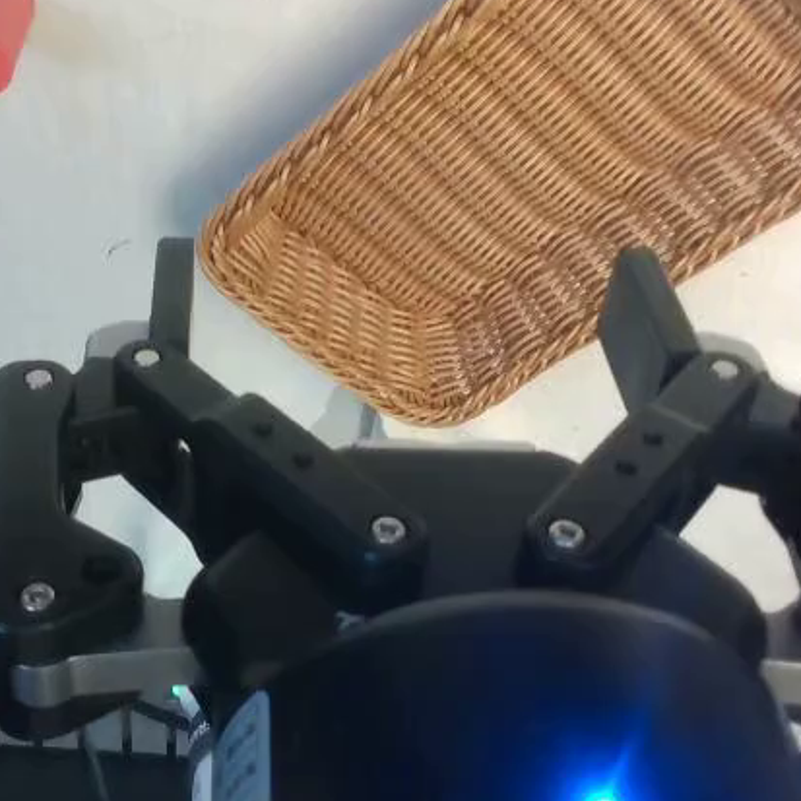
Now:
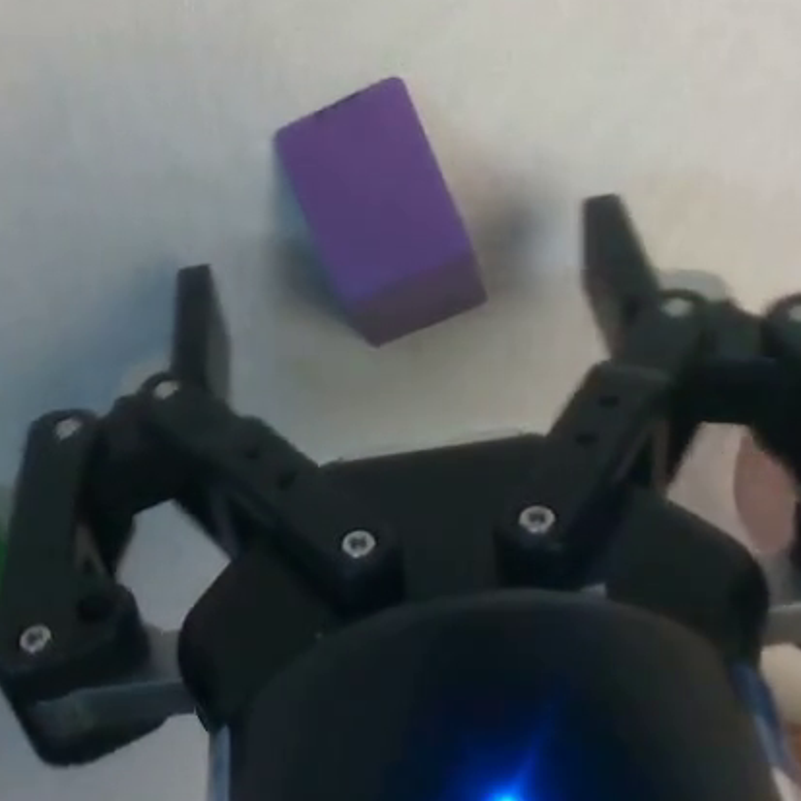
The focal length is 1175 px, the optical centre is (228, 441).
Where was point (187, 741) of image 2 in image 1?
out of view
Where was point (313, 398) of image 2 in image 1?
out of view
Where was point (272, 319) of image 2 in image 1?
out of view
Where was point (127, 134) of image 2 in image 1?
out of view
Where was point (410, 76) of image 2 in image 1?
out of view
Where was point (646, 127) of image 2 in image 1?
out of view
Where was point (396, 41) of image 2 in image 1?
out of view
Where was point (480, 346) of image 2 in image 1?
out of view
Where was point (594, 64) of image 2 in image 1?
out of view
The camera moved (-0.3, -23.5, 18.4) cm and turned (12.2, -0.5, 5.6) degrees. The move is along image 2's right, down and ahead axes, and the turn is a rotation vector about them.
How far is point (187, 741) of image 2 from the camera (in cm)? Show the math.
Match in image 1: out of view, so can't triangulate
Depth by eye ≈ 36.2 cm
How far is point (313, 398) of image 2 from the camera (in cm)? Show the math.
Match in image 1: out of view, so can't triangulate
Depth by eye ≈ 28.9 cm
